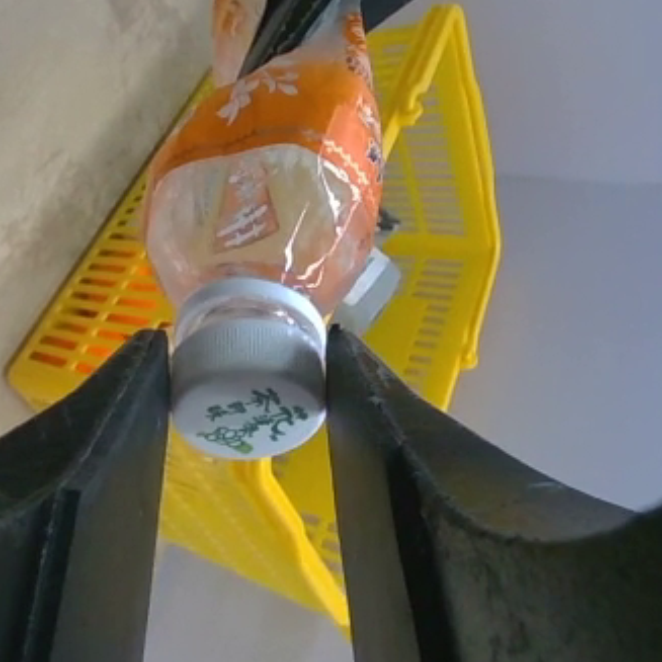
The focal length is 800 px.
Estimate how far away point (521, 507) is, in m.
0.069
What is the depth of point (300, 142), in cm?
16.8
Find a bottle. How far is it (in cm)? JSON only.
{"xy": [266, 179], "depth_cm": 16.6}
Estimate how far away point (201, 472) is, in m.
0.495
